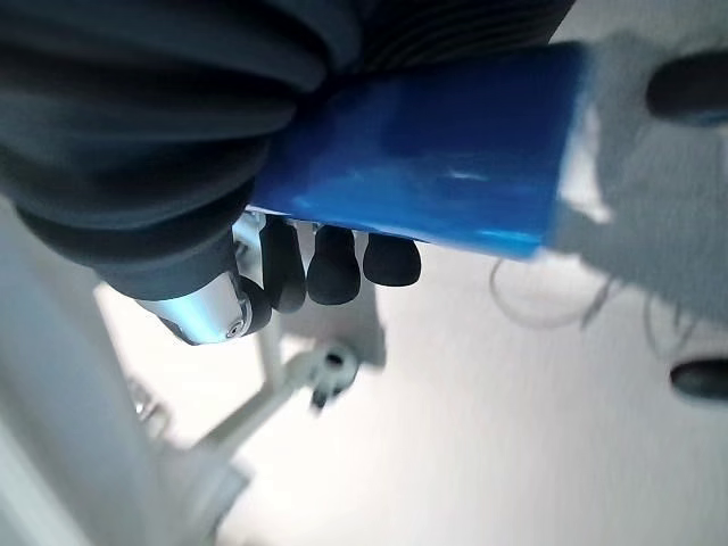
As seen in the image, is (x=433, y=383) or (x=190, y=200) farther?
(x=433, y=383)

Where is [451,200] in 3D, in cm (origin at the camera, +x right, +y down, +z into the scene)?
(2.1, -1.8, 7.2)

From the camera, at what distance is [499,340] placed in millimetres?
626

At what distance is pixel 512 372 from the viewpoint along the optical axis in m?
0.637

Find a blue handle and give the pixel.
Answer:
(421, 154)

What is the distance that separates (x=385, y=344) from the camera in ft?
2.340

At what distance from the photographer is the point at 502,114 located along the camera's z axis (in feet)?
0.215

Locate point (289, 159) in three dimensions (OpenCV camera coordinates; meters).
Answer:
(-0.014, -0.033, 0.091)

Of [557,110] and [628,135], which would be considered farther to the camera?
[628,135]

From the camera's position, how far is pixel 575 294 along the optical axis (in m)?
0.558

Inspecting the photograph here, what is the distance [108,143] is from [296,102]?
3.6cm

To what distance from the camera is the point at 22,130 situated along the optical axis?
0.045m

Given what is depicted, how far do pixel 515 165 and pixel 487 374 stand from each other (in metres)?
0.655

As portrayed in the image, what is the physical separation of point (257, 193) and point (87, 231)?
0.046m

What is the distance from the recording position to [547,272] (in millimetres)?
563

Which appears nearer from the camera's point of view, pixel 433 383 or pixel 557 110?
pixel 557 110

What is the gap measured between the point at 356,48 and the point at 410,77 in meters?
0.012

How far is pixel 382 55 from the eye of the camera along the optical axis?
0.312ft
